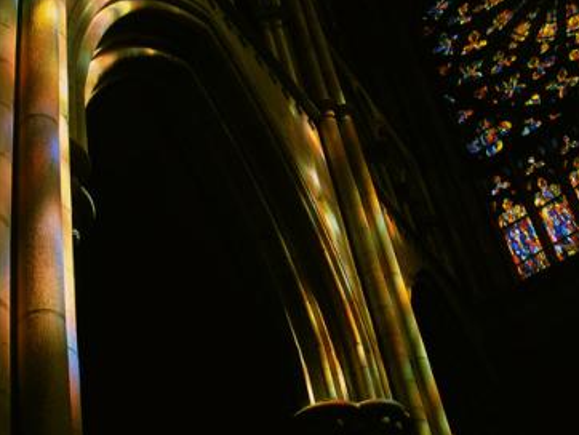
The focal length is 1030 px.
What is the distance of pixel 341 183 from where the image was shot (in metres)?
7.23

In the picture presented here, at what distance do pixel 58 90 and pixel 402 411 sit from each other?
3.06 metres

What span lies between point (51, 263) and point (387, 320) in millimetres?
3802

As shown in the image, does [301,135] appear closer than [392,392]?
No

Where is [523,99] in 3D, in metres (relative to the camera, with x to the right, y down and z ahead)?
(2.76, -1.38, 12.05)

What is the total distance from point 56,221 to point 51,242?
0.08 m

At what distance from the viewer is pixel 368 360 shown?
5.99m

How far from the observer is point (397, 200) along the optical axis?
381 inches

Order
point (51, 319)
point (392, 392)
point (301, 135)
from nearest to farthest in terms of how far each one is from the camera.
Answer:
point (51, 319) < point (392, 392) < point (301, 135)

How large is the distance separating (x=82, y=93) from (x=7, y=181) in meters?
1.25

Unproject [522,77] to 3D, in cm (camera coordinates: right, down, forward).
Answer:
(279, -168, 1226)

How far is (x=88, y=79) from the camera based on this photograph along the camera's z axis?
4.87 meters

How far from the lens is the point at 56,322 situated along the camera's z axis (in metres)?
2.78

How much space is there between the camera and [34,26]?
354 cm

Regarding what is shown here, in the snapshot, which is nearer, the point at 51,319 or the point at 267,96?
the point at 51,319

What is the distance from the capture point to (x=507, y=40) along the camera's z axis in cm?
1266

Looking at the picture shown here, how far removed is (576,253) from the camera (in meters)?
10.5

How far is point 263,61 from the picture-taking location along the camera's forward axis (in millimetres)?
7212

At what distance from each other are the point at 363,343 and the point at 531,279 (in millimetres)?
4952

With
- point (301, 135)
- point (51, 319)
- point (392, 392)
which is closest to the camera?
point (51, 319)

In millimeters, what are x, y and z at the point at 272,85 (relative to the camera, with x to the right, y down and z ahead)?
(-114, -911, 7147)

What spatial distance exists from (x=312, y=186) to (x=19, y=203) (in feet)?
12.3
